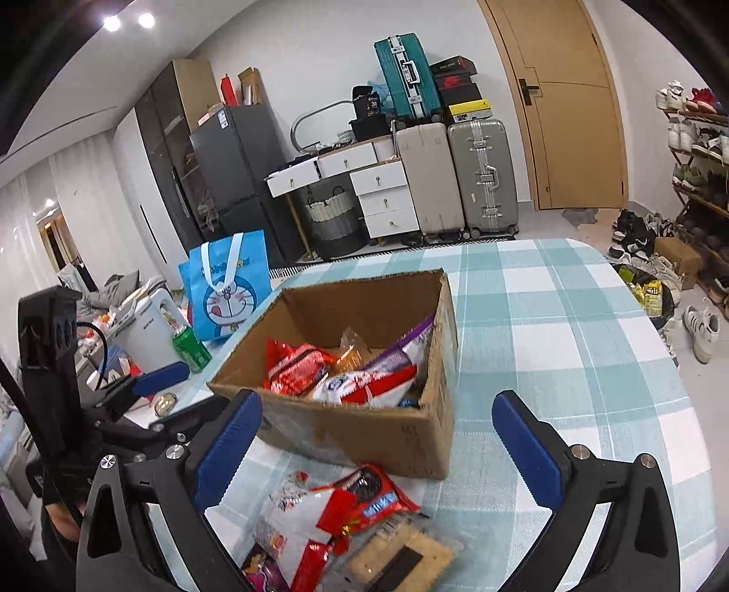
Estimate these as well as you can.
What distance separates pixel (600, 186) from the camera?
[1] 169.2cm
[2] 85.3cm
1
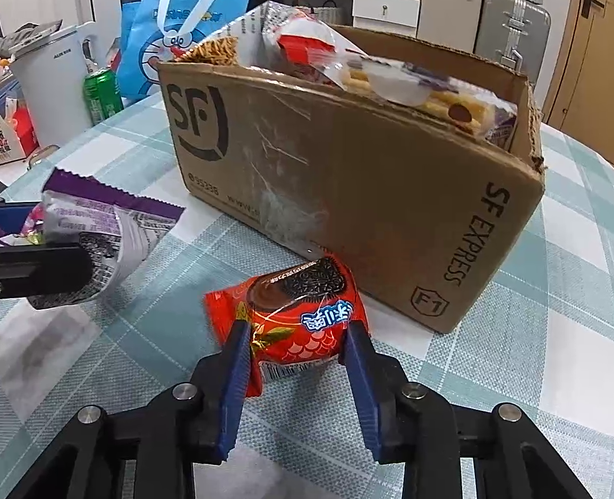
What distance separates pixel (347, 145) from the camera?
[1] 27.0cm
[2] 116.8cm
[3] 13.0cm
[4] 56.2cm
3
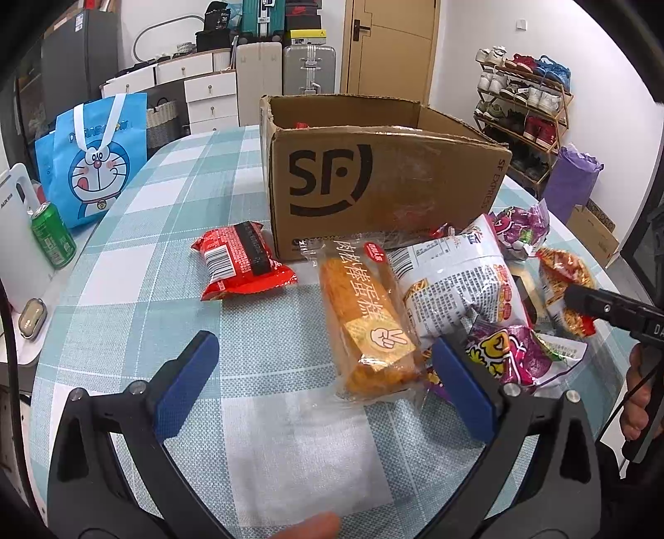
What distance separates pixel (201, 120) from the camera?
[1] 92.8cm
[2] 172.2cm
2
